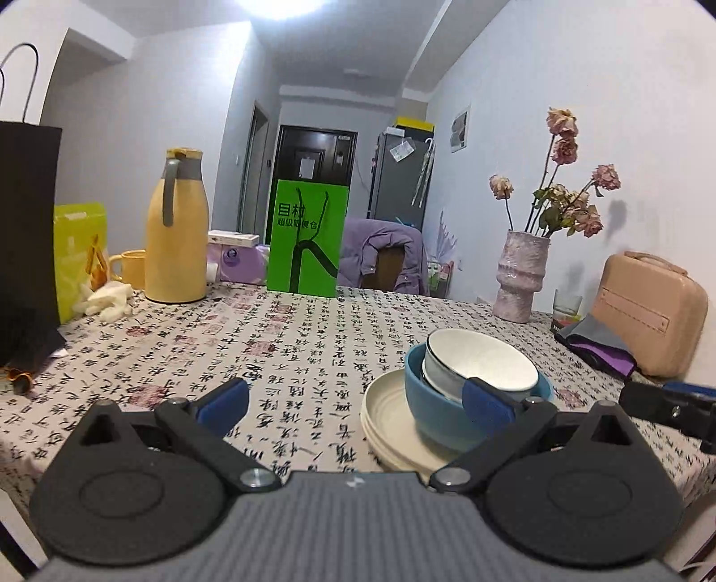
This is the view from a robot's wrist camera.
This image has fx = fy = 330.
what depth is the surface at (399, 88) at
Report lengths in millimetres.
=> 3910 millimetres
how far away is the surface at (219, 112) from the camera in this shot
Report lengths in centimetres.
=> 257.7 centimetres
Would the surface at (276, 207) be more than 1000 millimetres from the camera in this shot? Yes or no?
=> no
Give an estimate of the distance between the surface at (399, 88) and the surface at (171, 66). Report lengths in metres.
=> 2.935 metres
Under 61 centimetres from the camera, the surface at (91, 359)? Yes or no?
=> yes
